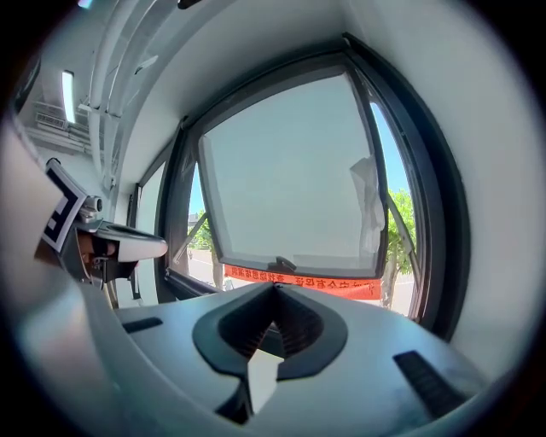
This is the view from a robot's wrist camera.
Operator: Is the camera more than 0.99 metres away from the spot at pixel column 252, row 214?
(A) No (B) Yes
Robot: A
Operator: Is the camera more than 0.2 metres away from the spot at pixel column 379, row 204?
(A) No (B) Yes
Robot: B
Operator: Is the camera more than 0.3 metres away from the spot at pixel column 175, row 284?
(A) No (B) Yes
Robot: B
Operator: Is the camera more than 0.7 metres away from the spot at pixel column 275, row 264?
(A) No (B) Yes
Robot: A
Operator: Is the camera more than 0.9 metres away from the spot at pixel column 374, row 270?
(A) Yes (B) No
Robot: B
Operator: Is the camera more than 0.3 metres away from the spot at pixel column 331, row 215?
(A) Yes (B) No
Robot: A
